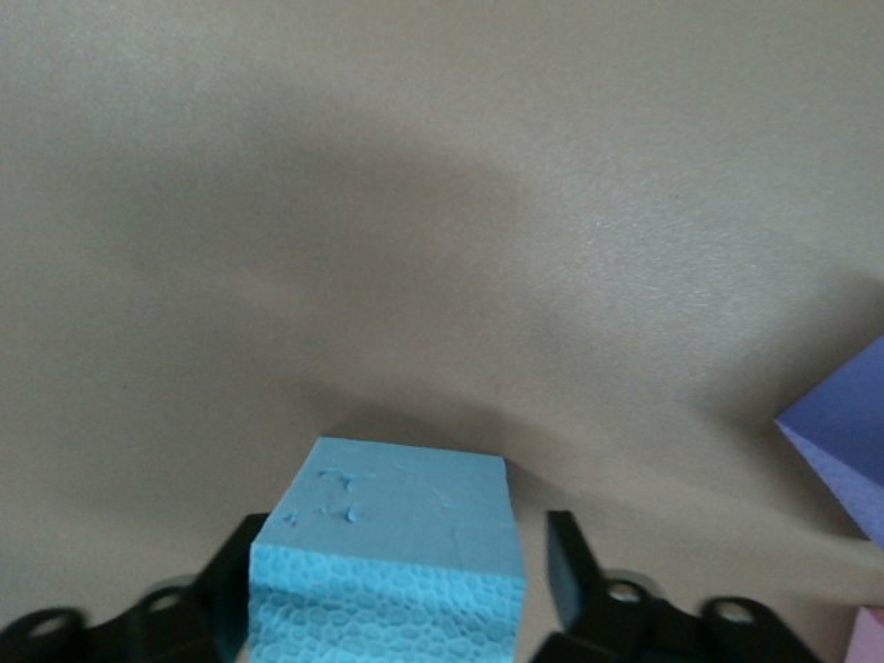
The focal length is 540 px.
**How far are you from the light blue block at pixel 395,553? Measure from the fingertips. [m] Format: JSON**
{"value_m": 0.051}

